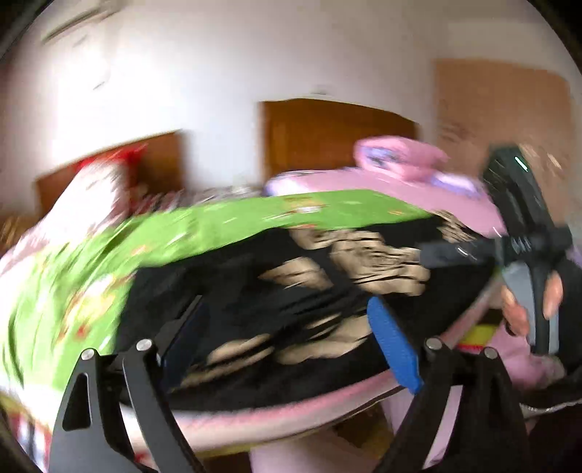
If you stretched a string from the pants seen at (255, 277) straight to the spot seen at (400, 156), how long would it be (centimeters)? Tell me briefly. approx 151.2 centimetres
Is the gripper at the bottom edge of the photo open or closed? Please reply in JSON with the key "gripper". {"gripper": "open"}
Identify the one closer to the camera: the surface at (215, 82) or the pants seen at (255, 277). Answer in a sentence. It looks like the pants seen at (255, 277) is nearer.
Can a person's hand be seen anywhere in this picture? Yes, a hand is visible at the right side, holding a black device.
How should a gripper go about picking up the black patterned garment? Pinch a loose fold of the fabric and lift it slowly so it doesn't drag the sheet along.
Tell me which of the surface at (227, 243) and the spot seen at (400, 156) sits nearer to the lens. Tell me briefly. The surface at (227, 243), it seems.
